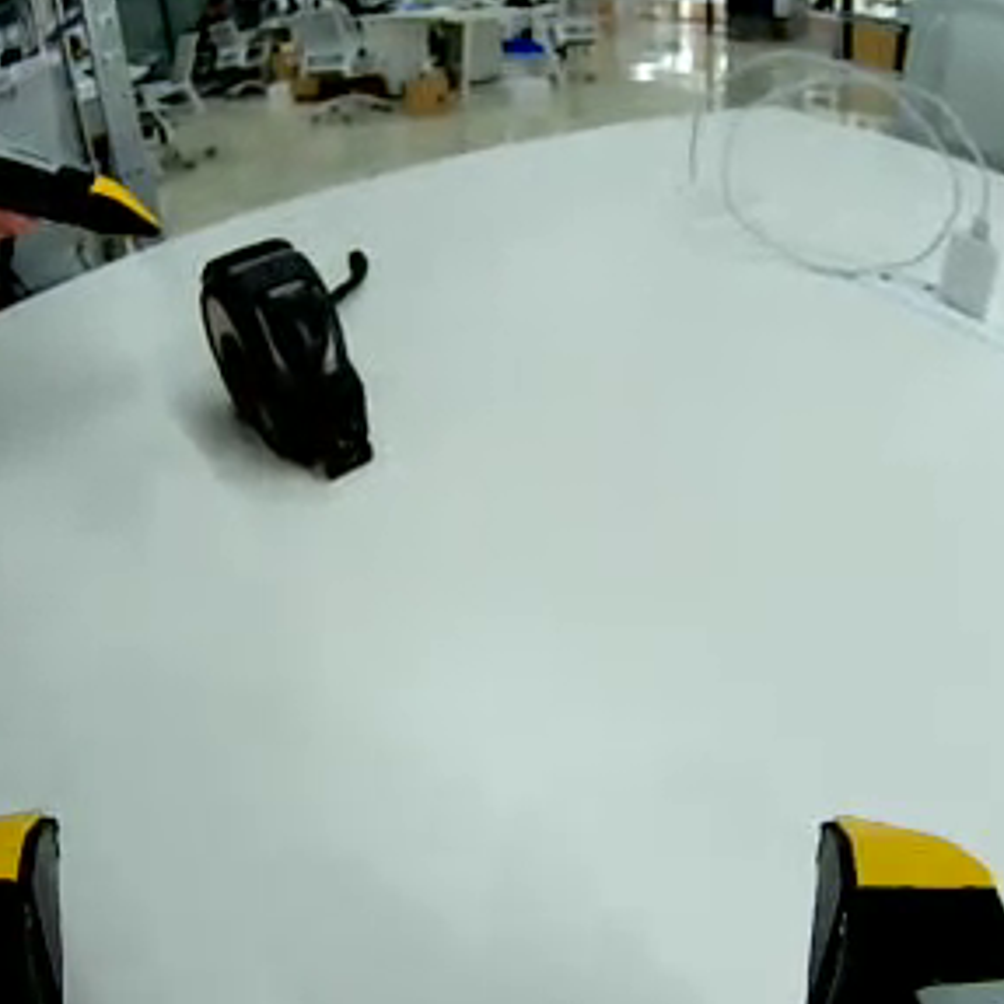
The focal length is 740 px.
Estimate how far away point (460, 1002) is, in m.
0.143
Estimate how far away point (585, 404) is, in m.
0.336
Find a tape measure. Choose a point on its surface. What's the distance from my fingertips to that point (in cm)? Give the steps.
Where the fingertips would meet: pixel (463, 797), depth ≈ 12.5 cm
Tape measure: pixel (285, 348), depth ≈ 29.4 cm
Forward = object depth - fingertip depth = 29.4 - 12.5 = 16.9 cm
Right of the fingertips ≈ -6.7 cm
Down from the fingertips ≈ -10.7 cm
Total distance = √(forward² + right² + down²) = √(16.9² + (-6.7)² + (-10.7)²) = 21.1 cm
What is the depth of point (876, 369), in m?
0.343
